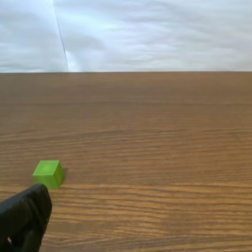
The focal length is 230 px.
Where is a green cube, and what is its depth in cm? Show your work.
Pixel: (49, 172)
Endpoints: (48, 160), (48, 188)
Size in the image = 188 − 160 = 28 px
Real size ≈ 3.6 cm
Depth = focal length × real size ÷ size in the image = 230 × 3.6 ÷ 28 = 29.6 cm
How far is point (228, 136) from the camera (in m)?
0.389
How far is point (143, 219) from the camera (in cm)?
26.3
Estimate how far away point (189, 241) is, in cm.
24.3
